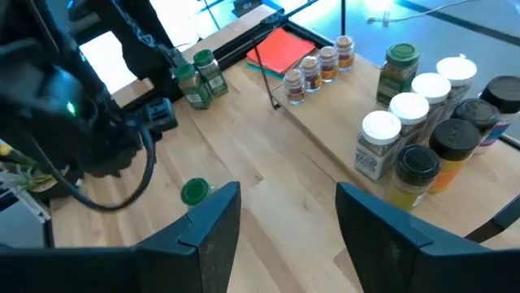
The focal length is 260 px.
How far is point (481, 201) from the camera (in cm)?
34.9
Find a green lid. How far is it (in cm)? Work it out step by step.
Position in the image: (196, 188)
Endpoints: (183, 202), (205, 180)
Apparent span = sqrt((205 - 183)^2 + (202 - 180)^2) = 31 px
Real span ≈ 4.3 cm
Distance from the camera = focal length * real span / apparent span = 260 * 4.3 / 31 = 36.1 cm
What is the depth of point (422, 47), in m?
1.705
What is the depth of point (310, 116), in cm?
49.3
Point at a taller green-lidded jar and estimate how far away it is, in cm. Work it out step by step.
Position in the image: (206, 63)
Endpoints: (199, 51), (223, 94)
Apparent span = sqrt((223 - 199)^2 + (94 - 51)^2) = 49 px
Real span ≈ 11.1 cm
Distance from the camera = focal length * real span / apparent span = 260 * 11.1 / 49 = 58.9 cm
